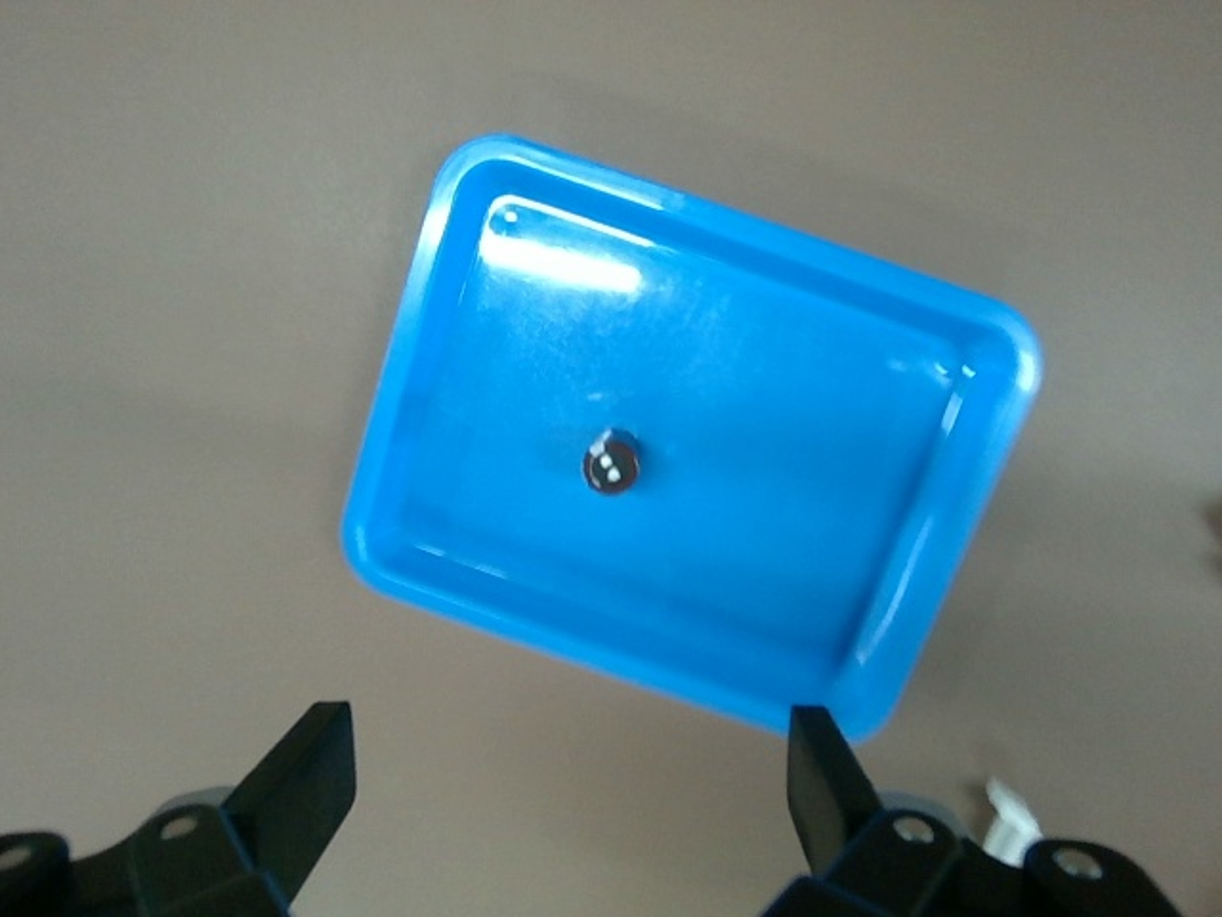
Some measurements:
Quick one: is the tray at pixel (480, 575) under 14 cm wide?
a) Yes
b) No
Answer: b) No
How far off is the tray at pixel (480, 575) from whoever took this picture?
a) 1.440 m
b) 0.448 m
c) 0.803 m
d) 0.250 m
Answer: b) 0.448 m
